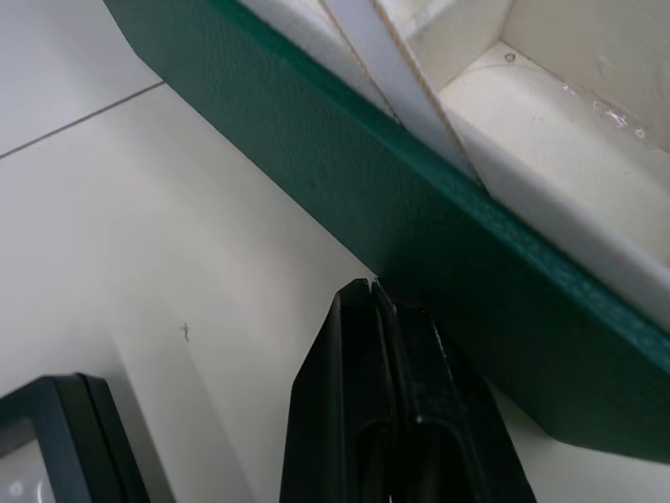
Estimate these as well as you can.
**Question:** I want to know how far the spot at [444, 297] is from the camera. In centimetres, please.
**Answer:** The z-distance from the camera to the spot at [444, 297] is 7.3 centimetres.

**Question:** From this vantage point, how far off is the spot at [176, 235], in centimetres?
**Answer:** Along the camera's viewing axis, the spot at [176, 235] is 11.0 centimetres out.

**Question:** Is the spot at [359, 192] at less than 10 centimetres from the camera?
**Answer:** Yep.

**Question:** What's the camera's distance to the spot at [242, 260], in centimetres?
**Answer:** From the lens, the spot at [242, 260] is about 10.6 centimetres away.

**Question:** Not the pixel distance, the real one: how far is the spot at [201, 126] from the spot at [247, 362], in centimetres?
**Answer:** Measured in 3D, the distance from the spot at [201, 126] to the spot at [247, 362] is 7.1 centimetres.

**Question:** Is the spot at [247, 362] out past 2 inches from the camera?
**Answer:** Yep.

